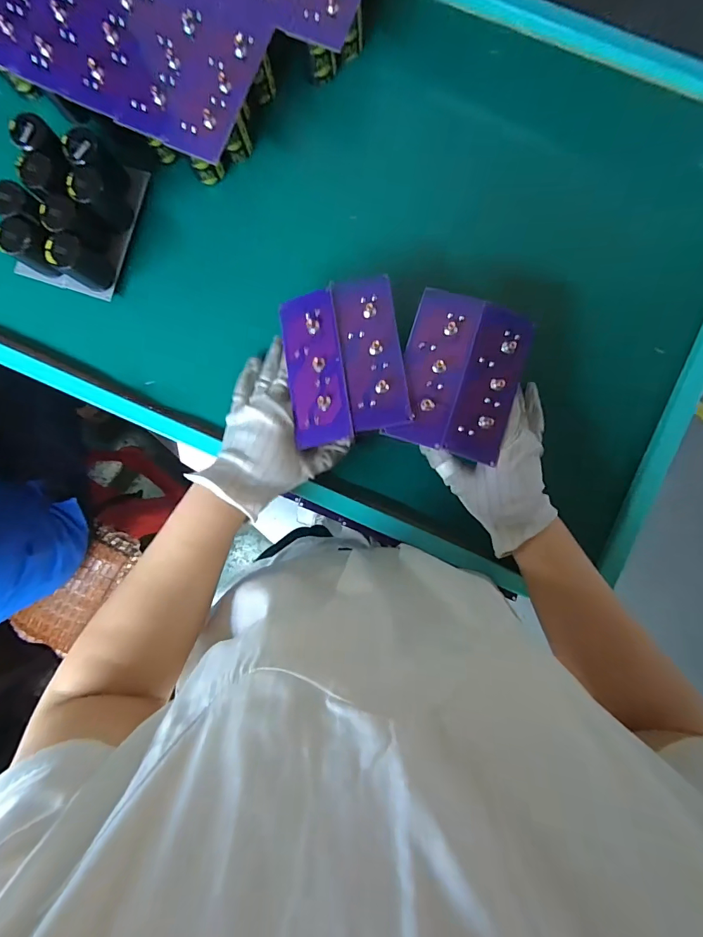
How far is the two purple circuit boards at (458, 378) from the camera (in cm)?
36.5
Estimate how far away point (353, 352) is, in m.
0.36
